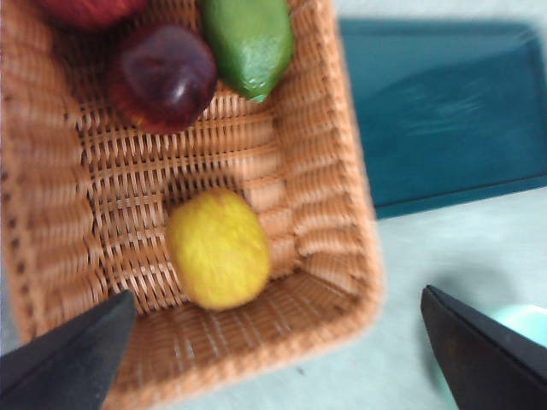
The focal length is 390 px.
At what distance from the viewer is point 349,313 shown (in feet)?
0.778

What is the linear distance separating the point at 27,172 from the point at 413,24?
31.4cm

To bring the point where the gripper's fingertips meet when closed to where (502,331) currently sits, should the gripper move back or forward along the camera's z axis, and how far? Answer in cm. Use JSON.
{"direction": "back", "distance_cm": 3.2}

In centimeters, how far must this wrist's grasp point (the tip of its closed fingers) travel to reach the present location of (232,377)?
11.0

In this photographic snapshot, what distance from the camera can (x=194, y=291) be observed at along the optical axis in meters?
0.221

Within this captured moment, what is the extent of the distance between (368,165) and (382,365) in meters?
0.162

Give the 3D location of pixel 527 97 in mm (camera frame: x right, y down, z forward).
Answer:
(238, -104, 375)

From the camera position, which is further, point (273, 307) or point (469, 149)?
point (469, 149)

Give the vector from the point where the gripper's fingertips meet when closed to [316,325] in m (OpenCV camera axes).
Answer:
(0.021, 0.042, 0.108)

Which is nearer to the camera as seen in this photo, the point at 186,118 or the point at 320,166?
the point at 186,118

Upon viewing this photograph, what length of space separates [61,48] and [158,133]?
0.263ft

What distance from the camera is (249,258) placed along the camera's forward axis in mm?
227

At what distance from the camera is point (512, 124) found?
36.7cm

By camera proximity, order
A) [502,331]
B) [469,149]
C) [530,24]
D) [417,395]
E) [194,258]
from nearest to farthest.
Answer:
[502,331]
[194,258]
[417,395]
[469,149]
[530,24]

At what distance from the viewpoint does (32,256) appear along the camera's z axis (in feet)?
0.613

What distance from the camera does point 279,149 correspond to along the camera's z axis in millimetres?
281

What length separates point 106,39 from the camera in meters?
0.248

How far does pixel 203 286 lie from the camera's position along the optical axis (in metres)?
0.218

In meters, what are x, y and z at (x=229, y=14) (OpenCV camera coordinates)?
(-0.030, -0.111, 0.227)

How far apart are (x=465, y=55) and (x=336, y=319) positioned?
0.274 m

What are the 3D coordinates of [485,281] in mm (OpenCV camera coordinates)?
(185, 68, 350)

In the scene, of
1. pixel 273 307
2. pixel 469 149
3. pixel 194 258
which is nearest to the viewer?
pixel 194 258

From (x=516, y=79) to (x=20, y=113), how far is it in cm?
40.4

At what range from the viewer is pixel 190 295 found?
0.745 ft

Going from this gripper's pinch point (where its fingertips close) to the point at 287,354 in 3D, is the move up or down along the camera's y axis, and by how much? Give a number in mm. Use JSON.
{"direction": "down", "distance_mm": 55}

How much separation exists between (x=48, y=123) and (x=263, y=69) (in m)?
0.126
